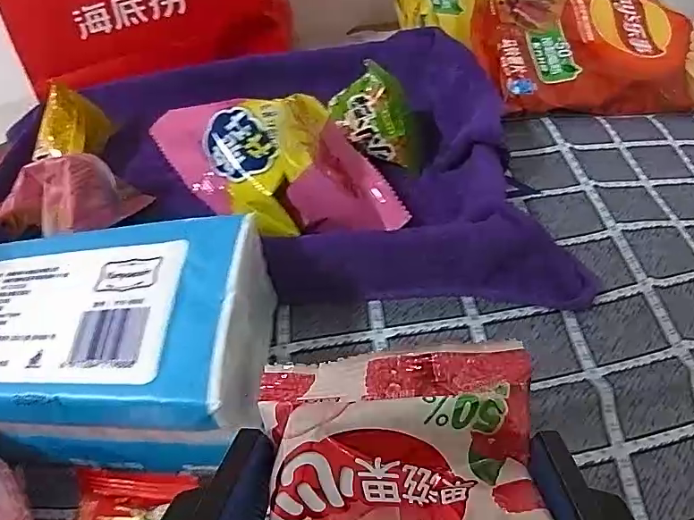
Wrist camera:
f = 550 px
Prompt: Which side edge, left or right, could the blue tissue pack reach with the shorter sideways trip?
Response: Left.

Prompt: If the items were numbered upward starting from the bottom of the picture, which of the blue tissue pack or the green candy packet at [370, 111] gets the smaller number?
Response: The blue tissue pack.

Prompt: If the robot clears objects from left to right in the image, which does it pick first, the blue tissue pack or the green candy packet at [370, 111]?
Response: The blue tissue pack.

Prompt: If the camera swivels sideways, in which direction, right or left, is the purple towel at [465, 244] lost before it is ever centred?
Response: Left.

Prompt: Going from the bottom of the image toward the top, which do you get to later: the green candy packet at [370, 111] or the blue tissue pack?
Response: The green candy packet.

